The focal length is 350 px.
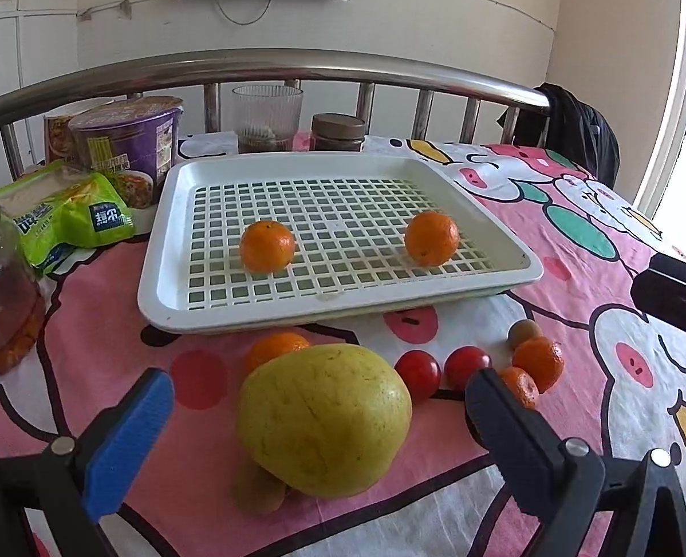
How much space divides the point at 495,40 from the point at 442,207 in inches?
73.82

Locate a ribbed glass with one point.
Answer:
(268, 119)

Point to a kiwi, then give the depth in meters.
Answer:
[259,494], 0.131 meters

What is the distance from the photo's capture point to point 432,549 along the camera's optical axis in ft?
0.430

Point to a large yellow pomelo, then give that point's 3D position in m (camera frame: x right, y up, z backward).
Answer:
[324,419], at (-0.006, -0.049, -0.115)

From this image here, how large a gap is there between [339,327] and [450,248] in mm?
108

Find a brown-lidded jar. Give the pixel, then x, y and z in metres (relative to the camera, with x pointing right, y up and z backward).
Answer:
(338, 133), at (-0.004, 0.179, -0.410)

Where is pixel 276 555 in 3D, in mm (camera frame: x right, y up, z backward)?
(-27, -127, -122)

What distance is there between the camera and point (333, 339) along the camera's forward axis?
234 mm

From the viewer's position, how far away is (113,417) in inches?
2.86

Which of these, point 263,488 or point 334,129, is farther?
point 334,129

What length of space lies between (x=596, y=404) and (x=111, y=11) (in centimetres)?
185.6

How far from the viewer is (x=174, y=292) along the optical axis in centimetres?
22.2

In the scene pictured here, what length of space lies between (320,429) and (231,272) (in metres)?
0.171

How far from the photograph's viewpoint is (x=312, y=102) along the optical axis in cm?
151.4

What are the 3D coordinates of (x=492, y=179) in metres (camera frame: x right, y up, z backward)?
(0.246, 0.159, -0.523)

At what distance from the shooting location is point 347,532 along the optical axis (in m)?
0.137

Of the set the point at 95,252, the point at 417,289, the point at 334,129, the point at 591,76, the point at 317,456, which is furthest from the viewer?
the point at 591,76

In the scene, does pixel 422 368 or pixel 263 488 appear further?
pixel 422 368

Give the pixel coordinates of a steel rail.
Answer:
(268, 65)

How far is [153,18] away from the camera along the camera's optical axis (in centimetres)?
103.6

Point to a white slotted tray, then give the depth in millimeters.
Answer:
(163, 298), 197 millimeters

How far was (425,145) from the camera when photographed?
1.988 feet
